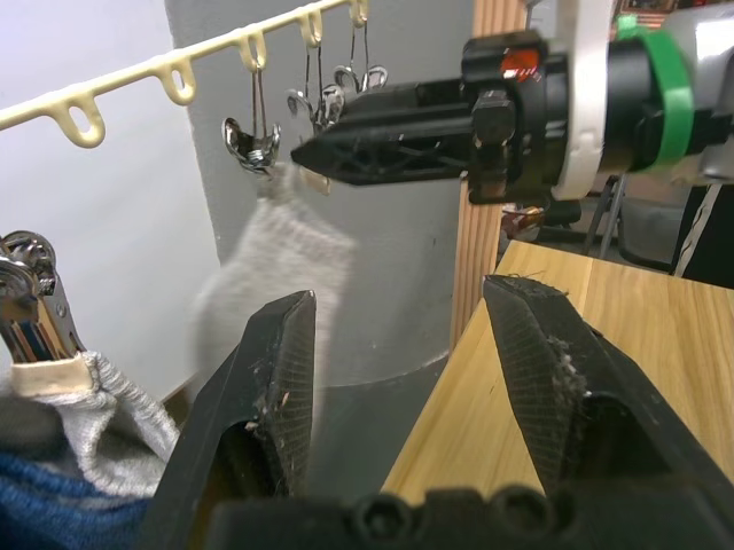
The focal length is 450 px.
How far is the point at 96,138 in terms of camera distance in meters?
0.155

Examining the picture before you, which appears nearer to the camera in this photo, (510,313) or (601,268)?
(510,313)

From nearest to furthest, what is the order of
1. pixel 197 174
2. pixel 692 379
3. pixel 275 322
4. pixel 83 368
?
1. pixel 275 322
2. pixel 83 368
3. pixel 692 379
4. pixel 197 174

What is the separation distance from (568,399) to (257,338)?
0.050 metres

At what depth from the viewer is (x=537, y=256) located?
55.2 cm

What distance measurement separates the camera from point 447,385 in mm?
351

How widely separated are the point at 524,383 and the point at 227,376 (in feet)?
0.171

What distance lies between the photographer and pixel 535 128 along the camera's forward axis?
0.162 meters

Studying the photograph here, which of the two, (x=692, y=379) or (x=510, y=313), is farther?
(x=692, y=379)

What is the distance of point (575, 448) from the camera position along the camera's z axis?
0.067 meters

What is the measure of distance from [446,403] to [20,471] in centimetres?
26.2

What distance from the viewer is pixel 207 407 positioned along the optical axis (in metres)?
0.066

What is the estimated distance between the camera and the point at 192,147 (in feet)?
3.025

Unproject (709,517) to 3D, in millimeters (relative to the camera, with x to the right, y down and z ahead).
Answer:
(37, 26, 48)

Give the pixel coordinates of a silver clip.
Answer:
[255,136]

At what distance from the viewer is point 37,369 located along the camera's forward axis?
0.123 metres

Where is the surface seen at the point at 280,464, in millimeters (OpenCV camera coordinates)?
(-13, 29, 67)

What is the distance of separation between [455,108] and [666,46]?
0.073 m
